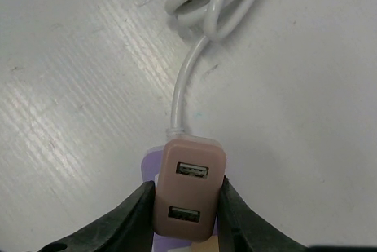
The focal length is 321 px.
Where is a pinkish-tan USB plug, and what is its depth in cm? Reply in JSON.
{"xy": [185, 190], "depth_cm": 12.5}
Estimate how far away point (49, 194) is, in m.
0.223
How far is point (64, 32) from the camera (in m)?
0.215
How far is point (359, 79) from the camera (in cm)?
23.5
